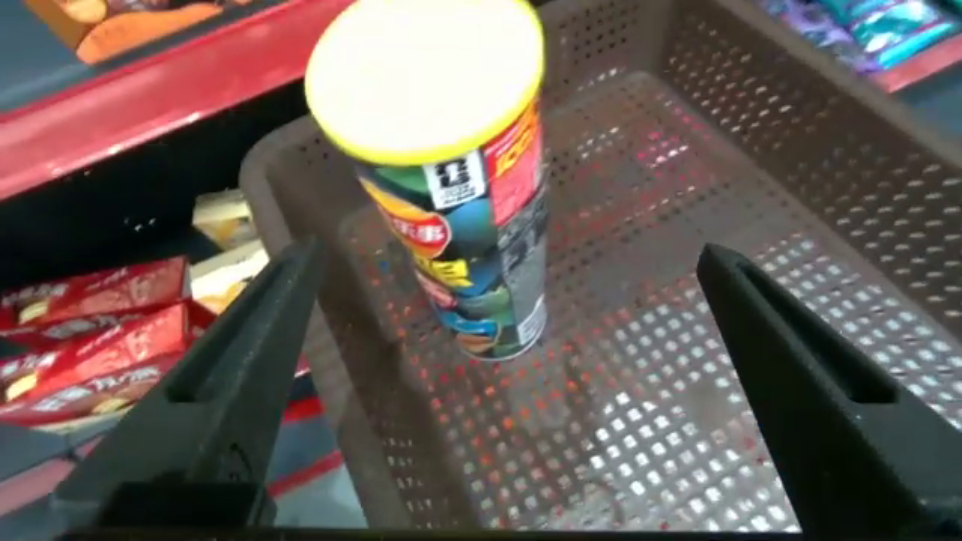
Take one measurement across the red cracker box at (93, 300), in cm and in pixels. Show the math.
Real size ≈ 5.6 cm
Opposite edges: (88, 275), (99, 326)
Size in the image = √((99 − 88)² + (326 − 275)²) = 52 px
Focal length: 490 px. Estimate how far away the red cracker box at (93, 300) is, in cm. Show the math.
Depth = focal length × real size ÷ size in the image = 490 × 5.6 ÷ 52 = 52.8 cm
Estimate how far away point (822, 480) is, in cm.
7.5
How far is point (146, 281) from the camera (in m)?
0.505
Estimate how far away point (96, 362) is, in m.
0.477
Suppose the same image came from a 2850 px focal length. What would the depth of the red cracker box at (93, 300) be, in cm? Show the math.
Depth = focal length × real size ÷ size in the image = 2850 × 5.6 ÷ 52 = 306.9 cm
